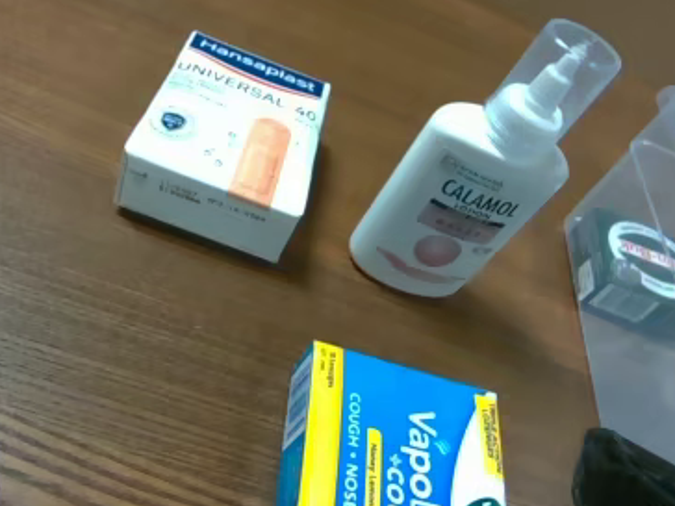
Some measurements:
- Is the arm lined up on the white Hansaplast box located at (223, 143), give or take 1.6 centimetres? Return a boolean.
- false
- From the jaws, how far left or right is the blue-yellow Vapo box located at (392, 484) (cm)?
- Roughly 3.6 centimetres right.
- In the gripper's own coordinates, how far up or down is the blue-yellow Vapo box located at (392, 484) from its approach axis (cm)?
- 8.9 centimetres down in the wrist view.
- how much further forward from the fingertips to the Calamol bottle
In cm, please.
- Something like 15.6 centimetres.
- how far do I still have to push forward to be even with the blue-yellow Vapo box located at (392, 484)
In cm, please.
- That'd be 7.6 centimetres.
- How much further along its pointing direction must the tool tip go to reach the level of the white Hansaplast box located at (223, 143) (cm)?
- About 18.9 centimetres along the axis.
